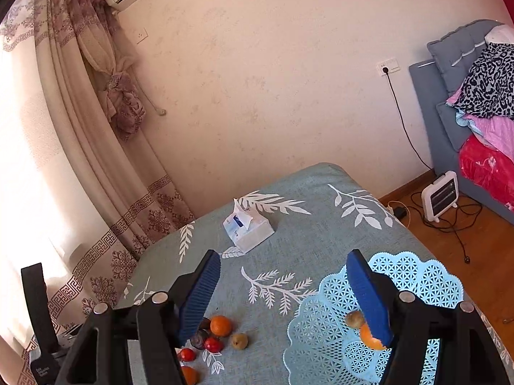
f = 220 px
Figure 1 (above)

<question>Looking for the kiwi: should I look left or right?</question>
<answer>right</answer>
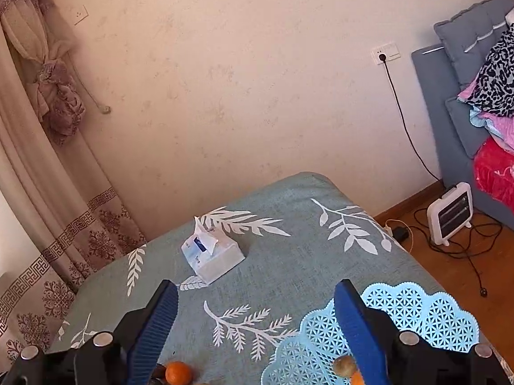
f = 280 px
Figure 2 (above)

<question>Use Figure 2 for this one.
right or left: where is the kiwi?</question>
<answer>right</answer>
